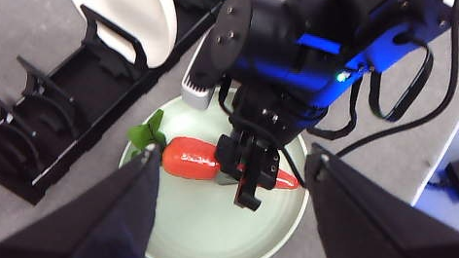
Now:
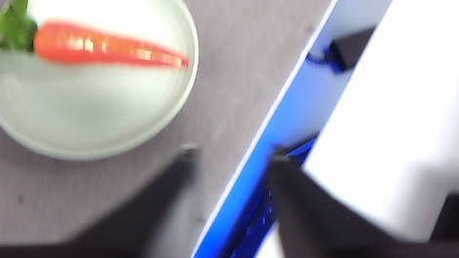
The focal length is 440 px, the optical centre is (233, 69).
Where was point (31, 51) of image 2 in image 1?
[160, 165]
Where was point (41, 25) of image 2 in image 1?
[169, 142]
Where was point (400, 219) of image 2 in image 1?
out of view
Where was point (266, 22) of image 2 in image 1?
[380, 153]
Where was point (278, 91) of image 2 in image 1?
hidden
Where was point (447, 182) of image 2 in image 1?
out of view
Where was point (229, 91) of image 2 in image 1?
hidden
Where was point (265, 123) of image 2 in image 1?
out of view
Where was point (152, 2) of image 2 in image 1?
hidden
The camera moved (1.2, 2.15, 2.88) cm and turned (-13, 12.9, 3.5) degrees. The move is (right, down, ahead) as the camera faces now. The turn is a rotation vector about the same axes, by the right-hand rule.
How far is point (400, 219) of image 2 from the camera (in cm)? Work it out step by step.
Match in image 1: out of view, so can't triangulate
Depth by eye ≈ 39.9 cm
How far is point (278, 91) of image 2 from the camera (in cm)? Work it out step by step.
Match in image 1: hidden, so can't triangulate
Depth by eye ≈ 44.0 cm
